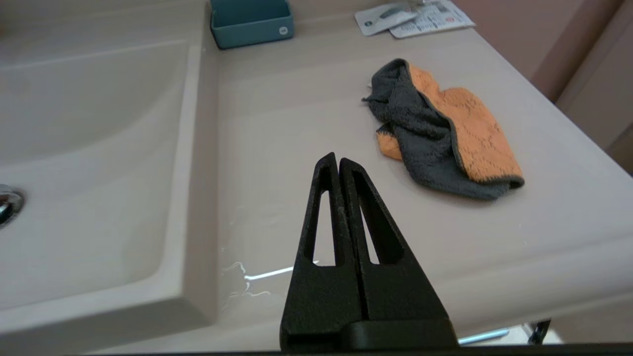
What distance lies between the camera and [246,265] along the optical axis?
26.4 cm

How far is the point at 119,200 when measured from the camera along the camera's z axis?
373mm

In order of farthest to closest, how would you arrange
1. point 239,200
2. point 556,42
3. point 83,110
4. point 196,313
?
point 556,42 > point 83,110 > point 239,200 > point 196,313

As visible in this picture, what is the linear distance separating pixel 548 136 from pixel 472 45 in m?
0.185

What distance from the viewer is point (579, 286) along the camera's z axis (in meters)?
0.233

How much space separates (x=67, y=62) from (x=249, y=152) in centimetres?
26.8

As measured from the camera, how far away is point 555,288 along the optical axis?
0.232 meters

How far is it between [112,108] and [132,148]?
0.197 feet

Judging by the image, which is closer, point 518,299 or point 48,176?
point 518,299

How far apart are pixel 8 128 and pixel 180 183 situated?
13.72 inches

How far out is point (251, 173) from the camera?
32.6cm

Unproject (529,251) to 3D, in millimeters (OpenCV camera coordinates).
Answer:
(169, 57, 247)

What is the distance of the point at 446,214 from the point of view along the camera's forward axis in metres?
0.276

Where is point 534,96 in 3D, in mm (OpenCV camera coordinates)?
(255, -98, 362)

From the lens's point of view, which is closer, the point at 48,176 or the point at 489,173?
the point at 489,173

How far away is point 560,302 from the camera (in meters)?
0.232

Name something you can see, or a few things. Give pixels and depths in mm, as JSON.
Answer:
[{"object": "towel", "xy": [445, 134], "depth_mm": 296}, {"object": "desk", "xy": [277, 114], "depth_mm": 381}, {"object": "sink basin", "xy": [89, 163], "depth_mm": 435}]

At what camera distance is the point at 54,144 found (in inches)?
17.17
